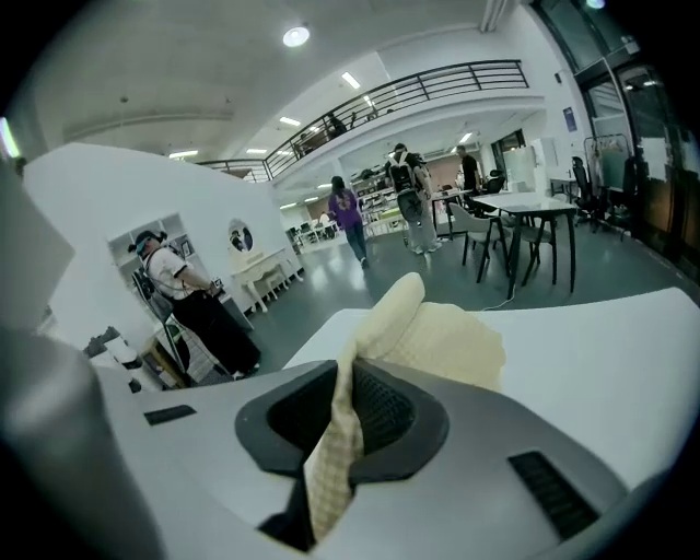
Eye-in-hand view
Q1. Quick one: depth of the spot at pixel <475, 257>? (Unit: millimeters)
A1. Its depth is about 1843 millimeters.

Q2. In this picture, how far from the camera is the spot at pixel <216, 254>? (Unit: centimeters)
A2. Its depth is about 213.1 centimeters.

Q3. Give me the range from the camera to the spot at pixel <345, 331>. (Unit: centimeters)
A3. Looks like 41.6 centimeters.

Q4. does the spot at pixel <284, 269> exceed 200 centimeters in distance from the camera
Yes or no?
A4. Yes.

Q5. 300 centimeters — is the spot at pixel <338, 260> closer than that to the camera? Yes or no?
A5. No.

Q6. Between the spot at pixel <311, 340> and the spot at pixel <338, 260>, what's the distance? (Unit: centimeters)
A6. Roughly 334.0 centimeters.

